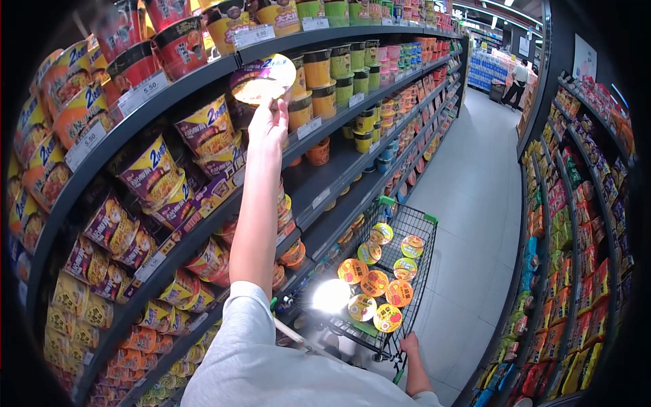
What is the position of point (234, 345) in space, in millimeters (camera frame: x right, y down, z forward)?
(-111, 174, 205)

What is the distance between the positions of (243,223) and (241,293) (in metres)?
0.112

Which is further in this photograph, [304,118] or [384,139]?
[384,139]

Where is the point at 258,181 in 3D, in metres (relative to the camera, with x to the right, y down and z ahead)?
(-0.096, -0.041, 0.303)

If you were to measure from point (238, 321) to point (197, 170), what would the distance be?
449 millimetres

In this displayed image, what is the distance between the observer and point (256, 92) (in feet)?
1.145

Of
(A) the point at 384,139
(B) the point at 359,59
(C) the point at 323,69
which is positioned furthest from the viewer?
(A) the point at 384,139

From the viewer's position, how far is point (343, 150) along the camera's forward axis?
1.073 metres

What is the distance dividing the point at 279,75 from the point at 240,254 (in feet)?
1.151

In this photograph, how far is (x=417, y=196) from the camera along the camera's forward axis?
6.389 feet

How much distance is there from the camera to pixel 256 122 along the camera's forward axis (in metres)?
0.303

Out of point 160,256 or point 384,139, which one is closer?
point 160,256

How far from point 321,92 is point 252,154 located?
0.407 metres

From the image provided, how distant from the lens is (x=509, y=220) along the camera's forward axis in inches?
70.34

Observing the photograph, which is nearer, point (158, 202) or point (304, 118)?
point (158, 202)

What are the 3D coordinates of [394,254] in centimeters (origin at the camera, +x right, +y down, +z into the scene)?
(45.3, 29.2, 123.1)

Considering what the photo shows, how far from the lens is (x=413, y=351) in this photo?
0.497 m

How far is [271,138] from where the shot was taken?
30.3cm

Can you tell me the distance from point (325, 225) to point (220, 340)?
0.929 meters

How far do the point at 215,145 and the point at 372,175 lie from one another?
1109 mm

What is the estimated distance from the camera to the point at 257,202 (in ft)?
1.012

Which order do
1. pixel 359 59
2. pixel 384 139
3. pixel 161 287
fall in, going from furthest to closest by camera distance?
pixel 384 139 → pixel 359 59 → pixel 161 287

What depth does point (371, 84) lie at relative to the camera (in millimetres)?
736
